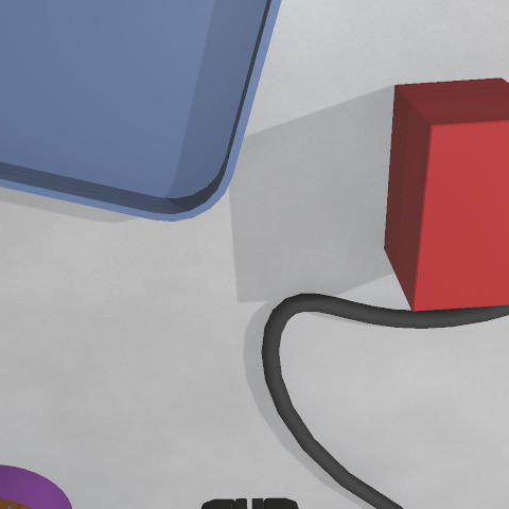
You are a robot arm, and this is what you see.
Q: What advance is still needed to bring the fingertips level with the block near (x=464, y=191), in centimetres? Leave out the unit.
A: 6.6
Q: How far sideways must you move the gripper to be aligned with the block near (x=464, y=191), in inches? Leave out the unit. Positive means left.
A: -2.1
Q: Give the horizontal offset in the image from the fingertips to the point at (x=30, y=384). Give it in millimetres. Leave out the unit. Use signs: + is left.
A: 77
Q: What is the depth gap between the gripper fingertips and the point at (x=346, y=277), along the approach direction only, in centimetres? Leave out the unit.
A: 10.6
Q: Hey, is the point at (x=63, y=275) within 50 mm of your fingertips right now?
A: nope
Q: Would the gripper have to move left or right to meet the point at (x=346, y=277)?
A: right
